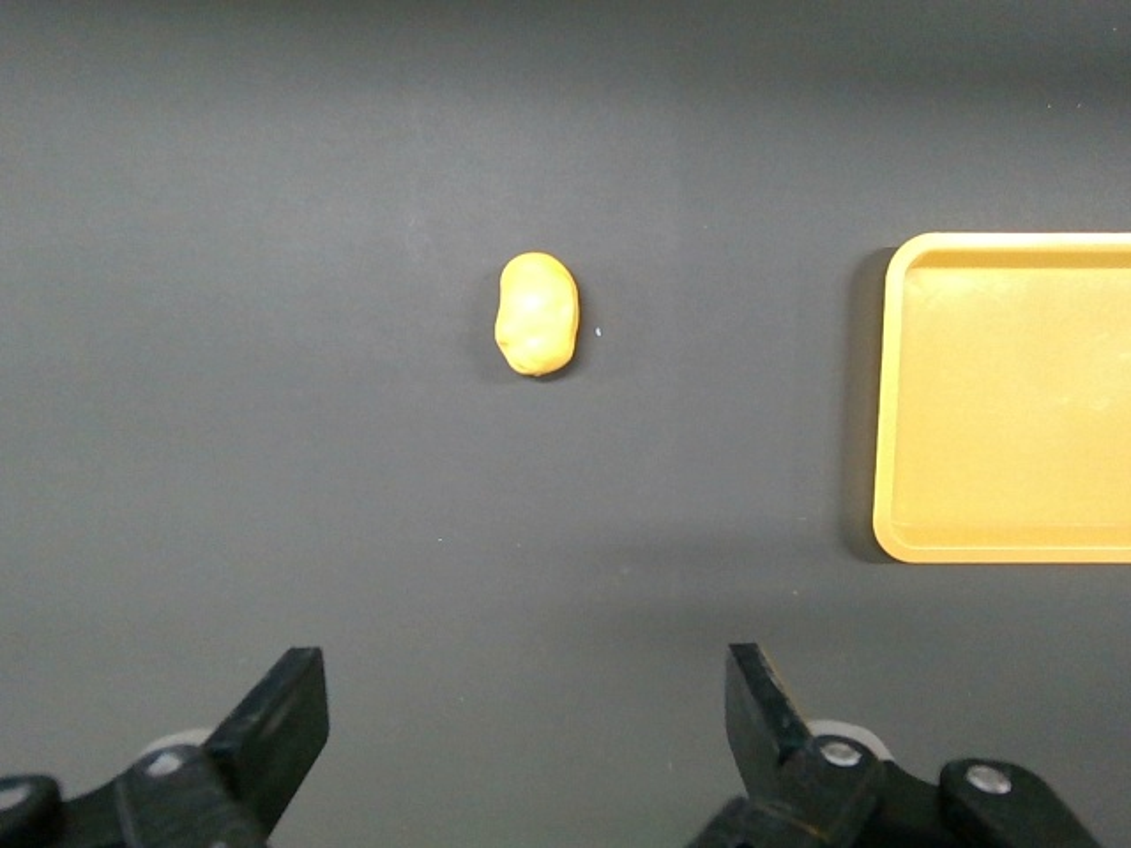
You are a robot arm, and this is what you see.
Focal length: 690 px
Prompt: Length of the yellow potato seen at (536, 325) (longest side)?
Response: 9.2 centimetres.

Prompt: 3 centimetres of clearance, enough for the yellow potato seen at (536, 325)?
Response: No.

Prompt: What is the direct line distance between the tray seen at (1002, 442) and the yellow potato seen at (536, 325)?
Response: 39.6 centimetres.

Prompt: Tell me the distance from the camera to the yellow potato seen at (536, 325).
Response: 51.3 centimetres.

